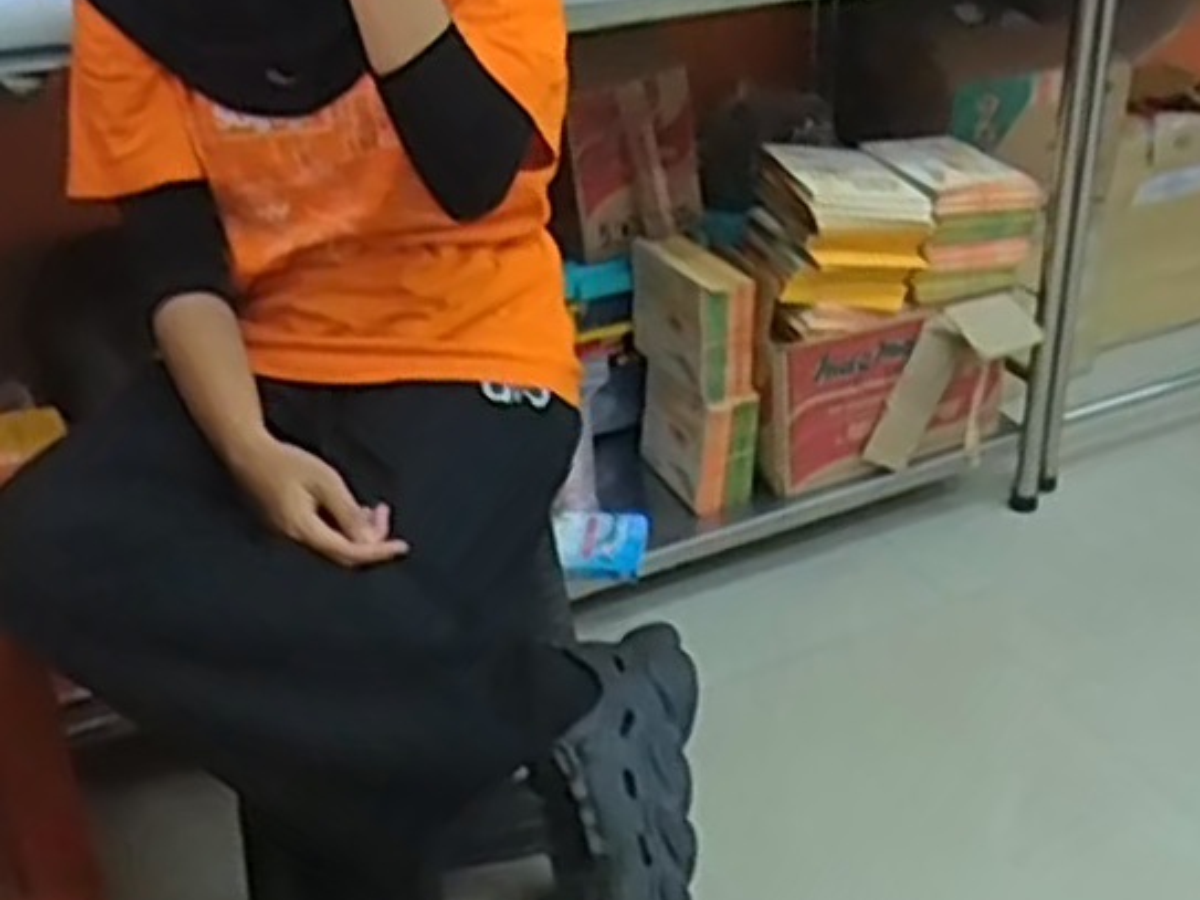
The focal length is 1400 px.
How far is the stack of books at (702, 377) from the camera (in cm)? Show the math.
Endpoints: (693, 241), (699, 521)
True size ≈ 37.4 cm
Size in the image = √((699 − 693)² + (521 − 241)²) = 280 px
Distance from the camera = focal length × true size / size in the image = 1400 × 37.4 / 280 = 187.0 cm
